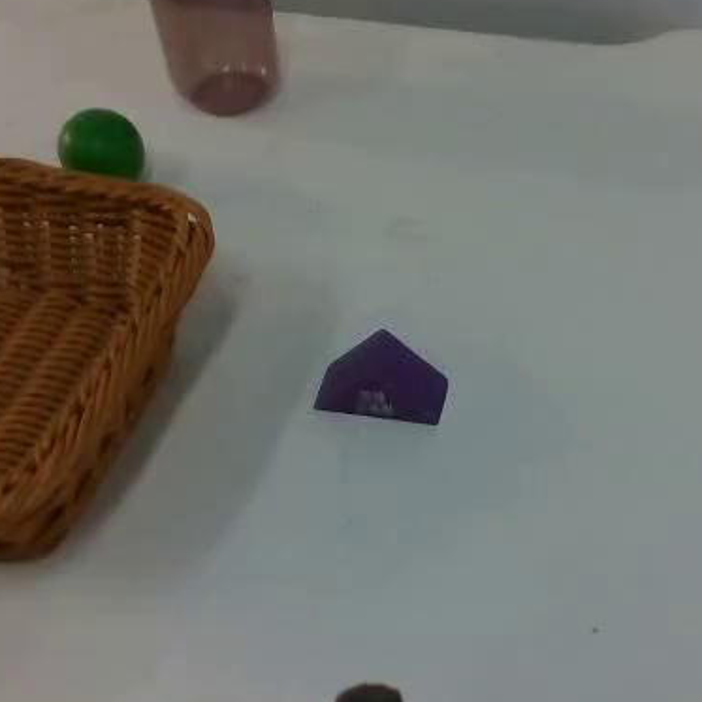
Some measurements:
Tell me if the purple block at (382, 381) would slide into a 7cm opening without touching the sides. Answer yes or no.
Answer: yes
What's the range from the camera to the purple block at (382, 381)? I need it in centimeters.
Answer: 50.0cm
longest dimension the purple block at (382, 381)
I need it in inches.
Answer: 2.1in
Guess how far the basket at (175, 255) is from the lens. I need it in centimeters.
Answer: 49.5cm
